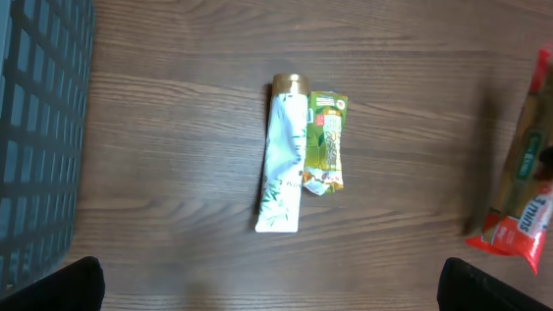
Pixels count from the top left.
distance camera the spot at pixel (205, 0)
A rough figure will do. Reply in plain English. 0.45 m from the camera.
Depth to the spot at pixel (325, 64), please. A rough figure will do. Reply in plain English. 0.49 m, roughly.
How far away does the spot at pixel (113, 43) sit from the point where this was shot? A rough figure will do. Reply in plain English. Maybe 0.42 m.
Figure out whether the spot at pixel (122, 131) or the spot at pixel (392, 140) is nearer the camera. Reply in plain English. The spot at pixel (122, 131) is in front.
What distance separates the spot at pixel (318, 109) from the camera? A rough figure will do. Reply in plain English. Roughly 0.43 m.
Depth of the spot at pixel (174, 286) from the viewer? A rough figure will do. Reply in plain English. That's 0.41 m.
